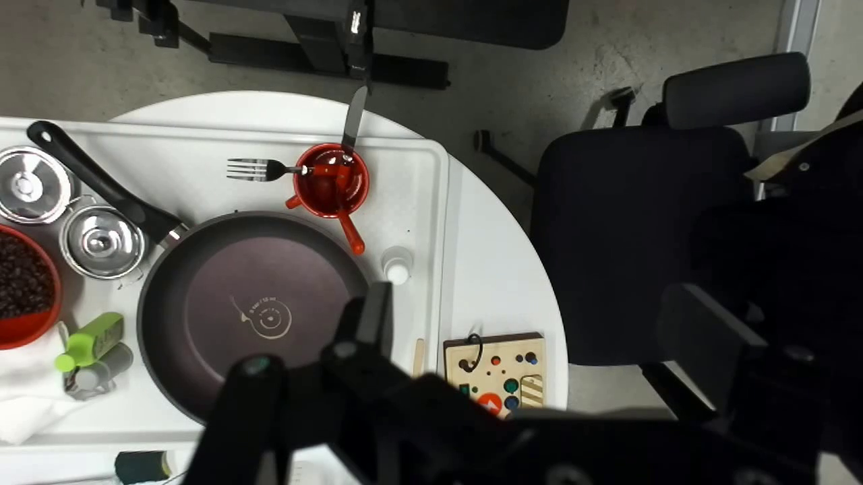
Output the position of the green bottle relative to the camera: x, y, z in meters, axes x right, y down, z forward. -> -0.405, 0.115, 0.601
